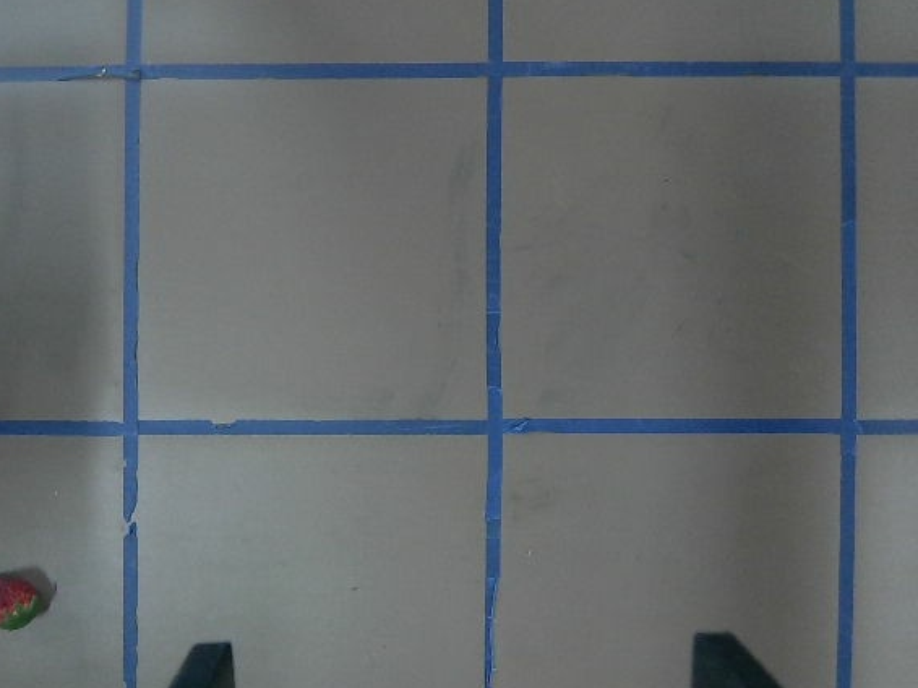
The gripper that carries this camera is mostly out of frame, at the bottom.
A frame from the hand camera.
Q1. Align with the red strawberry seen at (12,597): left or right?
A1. Left.

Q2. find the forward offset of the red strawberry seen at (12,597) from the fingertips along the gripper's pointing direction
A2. 31.3 centimeters.

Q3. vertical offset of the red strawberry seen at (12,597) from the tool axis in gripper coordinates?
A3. 11.4 centimeters down.

